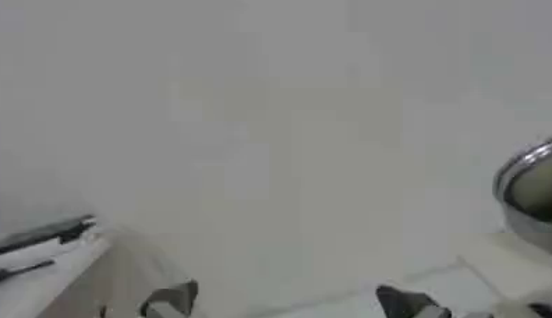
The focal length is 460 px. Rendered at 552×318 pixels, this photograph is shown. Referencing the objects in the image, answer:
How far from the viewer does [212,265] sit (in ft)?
2.410

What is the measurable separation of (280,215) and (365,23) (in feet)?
1.004

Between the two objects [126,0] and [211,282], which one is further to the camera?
[211,282]

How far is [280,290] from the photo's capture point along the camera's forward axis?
2.405 ft

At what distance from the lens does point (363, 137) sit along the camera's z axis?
678mm

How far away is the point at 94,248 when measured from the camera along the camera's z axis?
2.126ft

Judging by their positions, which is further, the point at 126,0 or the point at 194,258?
the point at 194,258

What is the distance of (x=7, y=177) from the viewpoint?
2.400ft

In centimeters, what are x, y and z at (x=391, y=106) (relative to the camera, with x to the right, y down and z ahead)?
(16.5, -7.4, 66.6)

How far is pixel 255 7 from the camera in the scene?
2.152ft

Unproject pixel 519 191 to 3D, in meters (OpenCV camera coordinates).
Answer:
(0.212, 0.029, 0.404)

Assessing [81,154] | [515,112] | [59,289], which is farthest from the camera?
[81,154]

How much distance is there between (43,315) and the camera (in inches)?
30.36

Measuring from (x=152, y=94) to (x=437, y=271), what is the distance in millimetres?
507

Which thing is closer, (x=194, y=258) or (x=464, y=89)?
(x=464, y=89)

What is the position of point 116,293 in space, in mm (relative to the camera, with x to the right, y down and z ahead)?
(-268, 226, 755)

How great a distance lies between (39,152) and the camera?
720 mm

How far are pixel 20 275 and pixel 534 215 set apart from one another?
2.051 feet

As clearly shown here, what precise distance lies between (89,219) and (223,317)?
268 millimetres

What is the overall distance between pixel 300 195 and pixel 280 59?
205 millimetres

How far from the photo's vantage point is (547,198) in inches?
16.61

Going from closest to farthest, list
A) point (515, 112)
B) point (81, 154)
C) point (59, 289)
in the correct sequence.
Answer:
point (59, 289)
point (515, 112)
point (81, 154)

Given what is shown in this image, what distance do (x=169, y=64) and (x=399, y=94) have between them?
0.336 m
